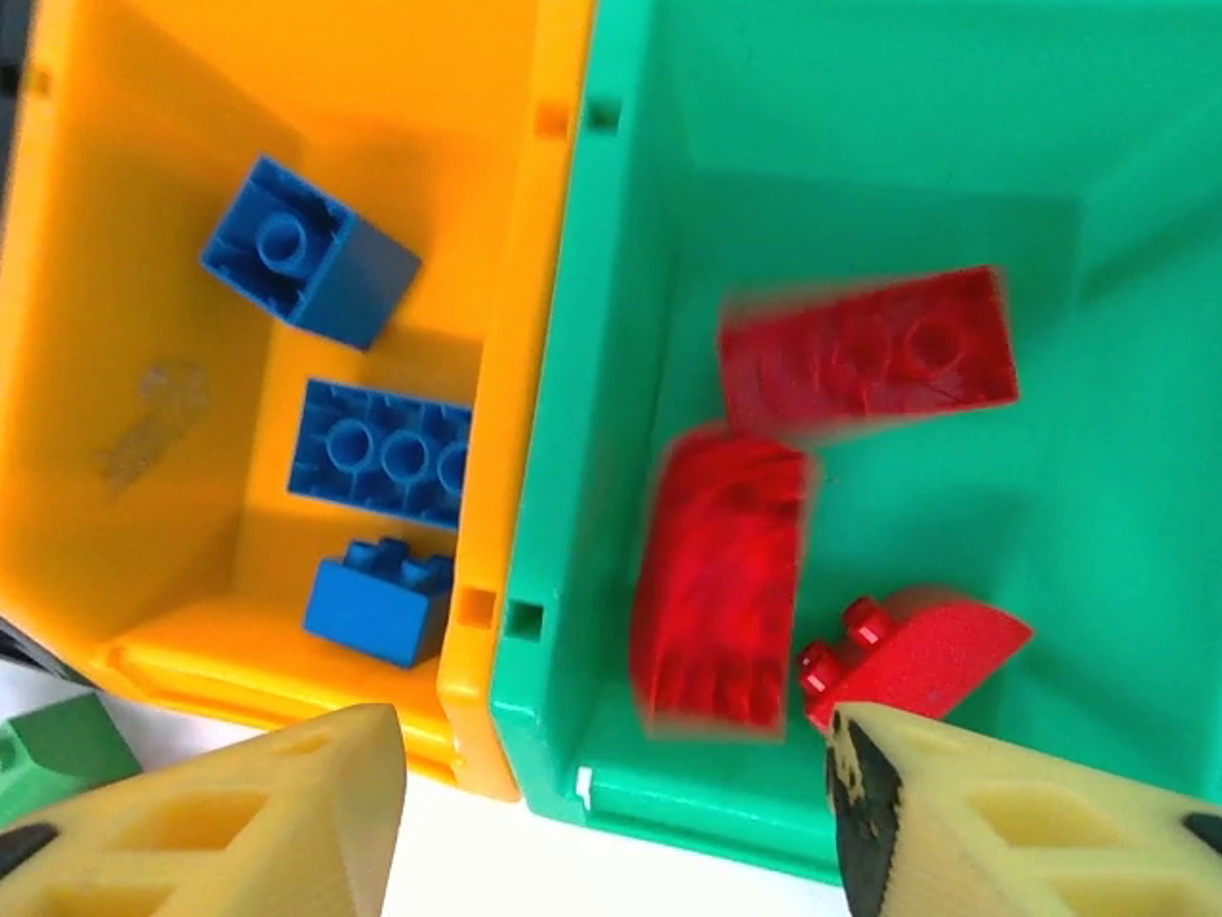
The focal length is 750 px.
Picture-wise, is the blue brick @ (287, 247) up or down from the small green plastic lego brick @ (62, 749)? -> Up
Which side of the image would the red lego @ (923, 648) move toward on its way to the blue brick @ (287, 247), the left or the right? -> Left
Versus the red lego @ (923, 648), is the orange bin @ (159, 549) further right or further left in the image? -> Left
If you start at the blue brick @ (287, 247) and move toward the red lego @ (923, 648) in the picture, do you go down or up? -> Down
Relative to the small green plastic lego brick @ (62, 749), which way is the blue brick @ (287, 247) in the photo: right or left? -> Right
Tell me whether the orange bin @ (159, 549) needs to go down or up in the image to reach the blue brick @ (287, 247). -> Up
